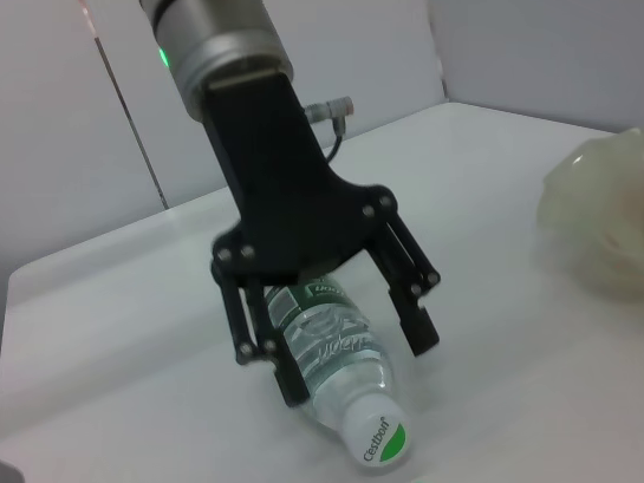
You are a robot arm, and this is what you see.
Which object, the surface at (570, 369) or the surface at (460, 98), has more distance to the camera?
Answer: surface at (460, 98)
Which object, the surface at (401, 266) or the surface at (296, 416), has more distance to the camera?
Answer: surface at (296, 416)
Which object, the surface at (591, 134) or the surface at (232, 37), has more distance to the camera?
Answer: surface at (591, 134)
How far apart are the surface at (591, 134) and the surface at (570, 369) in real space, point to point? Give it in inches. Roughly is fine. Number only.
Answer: 15
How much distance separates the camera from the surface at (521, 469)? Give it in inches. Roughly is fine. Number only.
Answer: 13
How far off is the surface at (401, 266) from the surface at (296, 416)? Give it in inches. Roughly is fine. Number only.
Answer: 5
